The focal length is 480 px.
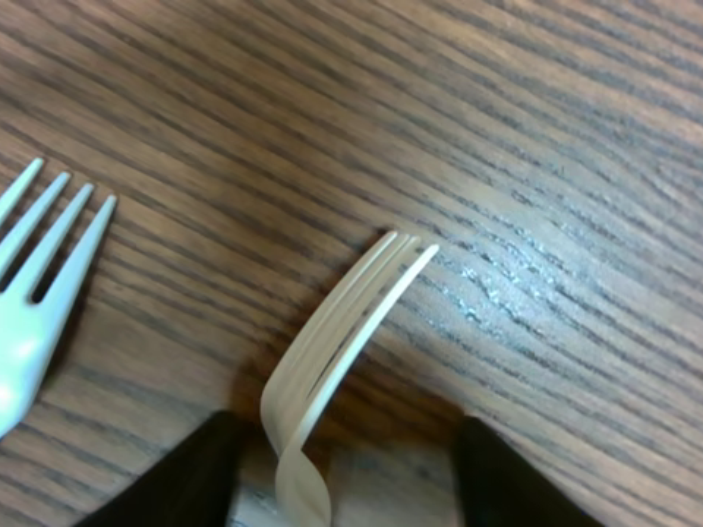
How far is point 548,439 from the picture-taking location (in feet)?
0.324

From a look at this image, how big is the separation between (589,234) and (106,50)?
0.103 meters

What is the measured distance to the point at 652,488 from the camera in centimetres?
10.0

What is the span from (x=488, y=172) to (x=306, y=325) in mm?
47

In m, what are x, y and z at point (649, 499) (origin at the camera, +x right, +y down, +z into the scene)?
(0.063, 0.050, 0.100)

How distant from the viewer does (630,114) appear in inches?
3.69

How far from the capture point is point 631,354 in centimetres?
9.7

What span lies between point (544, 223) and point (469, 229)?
1.5 cm

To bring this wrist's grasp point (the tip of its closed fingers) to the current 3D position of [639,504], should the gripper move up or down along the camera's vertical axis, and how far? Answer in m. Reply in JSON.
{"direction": "down", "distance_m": 0.017}

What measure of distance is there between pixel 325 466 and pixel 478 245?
5.5cm

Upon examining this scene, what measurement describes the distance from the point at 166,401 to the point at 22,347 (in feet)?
0.093

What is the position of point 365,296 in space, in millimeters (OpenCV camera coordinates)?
(3, 6, 93)

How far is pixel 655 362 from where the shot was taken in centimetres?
9.8

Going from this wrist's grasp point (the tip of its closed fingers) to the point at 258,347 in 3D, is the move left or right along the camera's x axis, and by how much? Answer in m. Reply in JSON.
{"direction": "left", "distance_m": 0.017}

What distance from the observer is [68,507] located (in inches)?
3.91

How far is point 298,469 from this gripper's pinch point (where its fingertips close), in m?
0.011

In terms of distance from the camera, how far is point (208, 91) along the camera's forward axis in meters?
0.093

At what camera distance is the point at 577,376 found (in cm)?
9.8

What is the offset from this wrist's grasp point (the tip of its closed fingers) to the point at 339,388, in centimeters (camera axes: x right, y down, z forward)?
(-0.1, -0.8, 0.3)

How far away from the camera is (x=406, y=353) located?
97 millimetres

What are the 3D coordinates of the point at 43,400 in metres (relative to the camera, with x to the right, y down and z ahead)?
(-0.064, 0.029, 0.098)

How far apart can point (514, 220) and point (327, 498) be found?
2.69 inches
